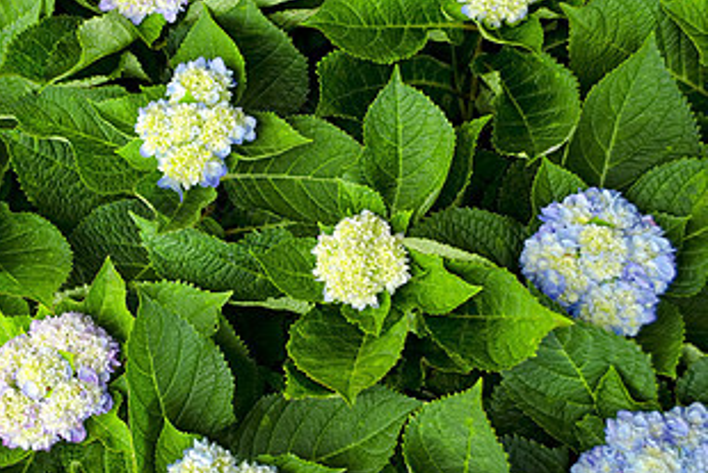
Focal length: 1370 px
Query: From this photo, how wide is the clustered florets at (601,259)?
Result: 4.5 inches
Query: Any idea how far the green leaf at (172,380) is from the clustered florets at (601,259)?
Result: 14.3 inches
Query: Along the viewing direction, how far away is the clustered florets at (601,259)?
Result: 43.7 inches
